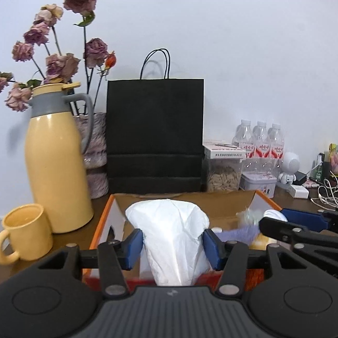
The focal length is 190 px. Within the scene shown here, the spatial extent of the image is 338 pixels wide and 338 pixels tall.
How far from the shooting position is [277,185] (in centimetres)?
64.7

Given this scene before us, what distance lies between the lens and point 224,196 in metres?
0.420

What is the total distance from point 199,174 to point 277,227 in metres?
0.383

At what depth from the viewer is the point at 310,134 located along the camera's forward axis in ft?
2.104

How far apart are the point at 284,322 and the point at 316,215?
0.510ft

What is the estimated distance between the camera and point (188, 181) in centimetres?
53.2

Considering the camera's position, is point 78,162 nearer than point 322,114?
Yes

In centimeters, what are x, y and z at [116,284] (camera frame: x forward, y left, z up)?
(6.0, 2.0, -4.2)

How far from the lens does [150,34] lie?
51.4cm

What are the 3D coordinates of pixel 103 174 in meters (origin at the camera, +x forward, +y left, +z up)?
(0.537, 0.189, -0.013)

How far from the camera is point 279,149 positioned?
59.3cm

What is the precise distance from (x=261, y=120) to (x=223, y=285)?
67.4 cm

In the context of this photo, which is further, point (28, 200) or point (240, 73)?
point (28, 200)

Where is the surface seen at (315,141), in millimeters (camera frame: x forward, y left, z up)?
(652, -631, 134)

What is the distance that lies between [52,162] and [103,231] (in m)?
0.176

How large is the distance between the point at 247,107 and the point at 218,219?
1.330ft

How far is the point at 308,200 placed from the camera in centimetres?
52.6

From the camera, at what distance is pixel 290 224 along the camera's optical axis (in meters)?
0.136

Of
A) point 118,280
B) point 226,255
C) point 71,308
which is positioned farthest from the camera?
point 226,255

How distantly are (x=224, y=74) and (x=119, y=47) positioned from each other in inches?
13.91

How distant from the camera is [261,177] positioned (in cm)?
54.4

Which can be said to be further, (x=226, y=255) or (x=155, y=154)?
(x=155, y=154)

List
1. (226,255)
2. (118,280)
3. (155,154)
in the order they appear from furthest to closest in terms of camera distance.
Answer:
1. (155,154)
2. (226,255)
3. (118,280)
